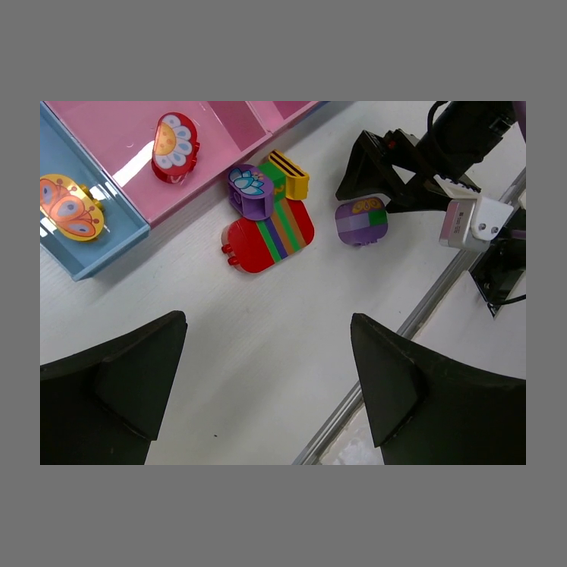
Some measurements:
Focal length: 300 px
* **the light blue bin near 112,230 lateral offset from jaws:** Left: 0.167 metres
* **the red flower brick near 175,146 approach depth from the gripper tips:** 0.214 metres
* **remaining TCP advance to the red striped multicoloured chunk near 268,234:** 0.184 metres
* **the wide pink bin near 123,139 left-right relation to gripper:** Left
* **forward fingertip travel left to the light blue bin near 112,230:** 0.157 metres
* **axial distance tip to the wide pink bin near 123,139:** 0.230 metres
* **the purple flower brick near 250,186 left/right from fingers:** Left: 0.024 metres
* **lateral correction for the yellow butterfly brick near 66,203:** Left
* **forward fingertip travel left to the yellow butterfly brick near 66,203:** 0.141 metres
